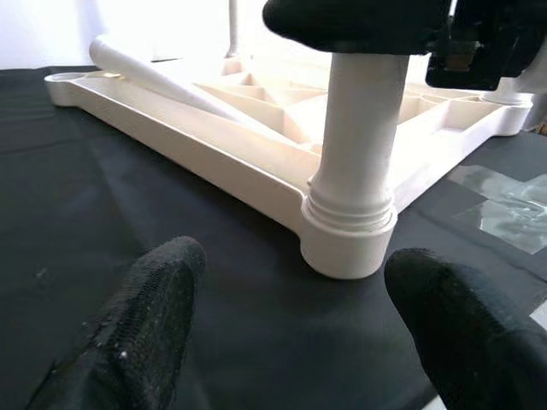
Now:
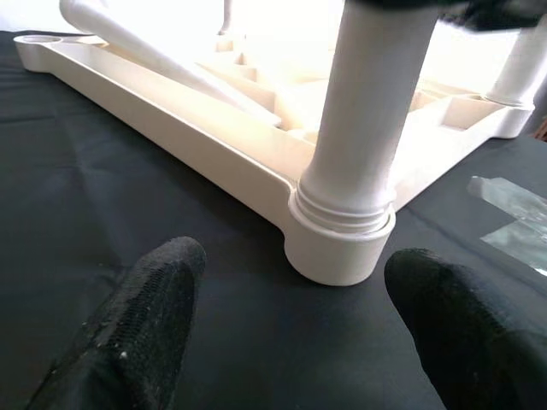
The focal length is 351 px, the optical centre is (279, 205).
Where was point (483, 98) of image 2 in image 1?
[480, 99]
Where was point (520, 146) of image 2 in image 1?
[521, 142]
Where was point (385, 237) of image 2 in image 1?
[389, 231]
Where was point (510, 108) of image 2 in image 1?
[508, 107]
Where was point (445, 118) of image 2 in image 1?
[445, 121]
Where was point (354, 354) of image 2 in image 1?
[366, 337]
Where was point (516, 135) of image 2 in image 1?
[517, 132]
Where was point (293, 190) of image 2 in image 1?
[304, 197]
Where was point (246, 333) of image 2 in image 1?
[269, 323]
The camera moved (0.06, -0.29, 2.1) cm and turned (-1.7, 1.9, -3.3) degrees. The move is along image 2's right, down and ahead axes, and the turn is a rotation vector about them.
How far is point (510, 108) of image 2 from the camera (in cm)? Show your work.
Match in image 1: (508, 107)
Lens distortion: small
Without the rotation = (508, 107) rotated by (1.7, -1.9, 3.3) degrees = (499, 111)
Disparity in x = 499 - 510 = -11 px
Pixels from centre = 499 - 279 = 220 px
Depth = (focal length * move right - pixels from centre * move ahead) / disparity = (351 * 0.06 - 220 * 2.1) / (-11) = (21.06 - 462) / (-11) = -440.94 / (-11) = 40.1 cm
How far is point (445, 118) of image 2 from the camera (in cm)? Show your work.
Match in image 1: (445, 121)
Lens distortion: small
Without the rotation = (445, 121) rotated by (1.7, -1.9, 3.3) degrees = (437, 121)
Disparity in x = 437 - 445 = -8 px, too small to triangulate
Depth by eye: about 41.4 cm
